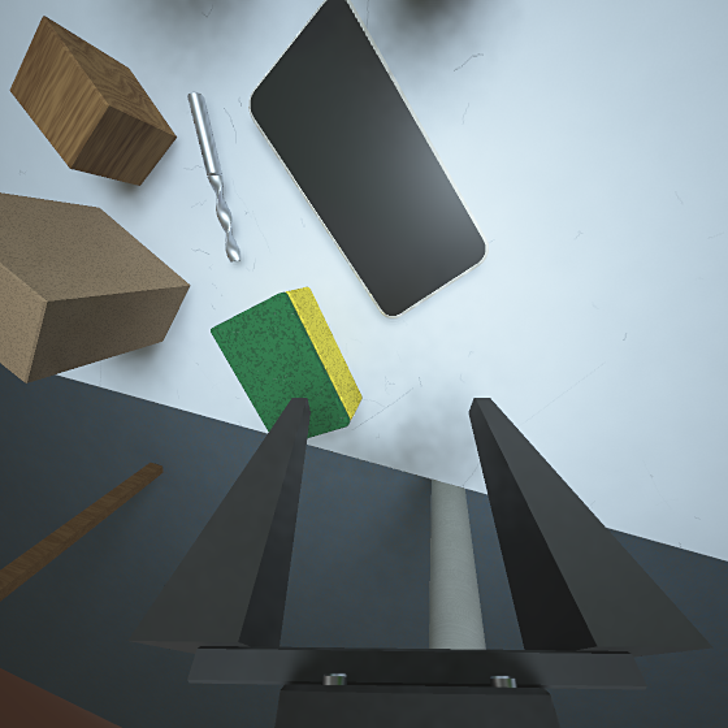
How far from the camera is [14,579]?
2.872 ft

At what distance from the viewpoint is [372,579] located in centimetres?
129.5

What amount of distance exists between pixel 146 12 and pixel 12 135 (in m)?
0.14

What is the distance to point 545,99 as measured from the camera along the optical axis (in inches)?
5.72

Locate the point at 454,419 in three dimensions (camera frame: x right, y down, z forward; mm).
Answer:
(66, 40, 213)

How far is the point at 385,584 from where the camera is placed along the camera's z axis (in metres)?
1.29

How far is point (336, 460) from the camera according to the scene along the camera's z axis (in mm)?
1119

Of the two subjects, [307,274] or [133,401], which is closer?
[307,274]

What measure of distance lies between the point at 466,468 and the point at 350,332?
0.448ft

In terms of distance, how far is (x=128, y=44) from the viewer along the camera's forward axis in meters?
0.18

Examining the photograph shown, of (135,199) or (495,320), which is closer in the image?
(495,320)

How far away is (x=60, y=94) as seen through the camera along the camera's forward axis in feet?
0.50

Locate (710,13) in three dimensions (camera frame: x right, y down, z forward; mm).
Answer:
(148, -149, 125)

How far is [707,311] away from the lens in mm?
159

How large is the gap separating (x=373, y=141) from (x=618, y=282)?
15.7 centimetres

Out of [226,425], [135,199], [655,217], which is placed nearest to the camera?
[655,217]

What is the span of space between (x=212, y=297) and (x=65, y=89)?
4.81 inches
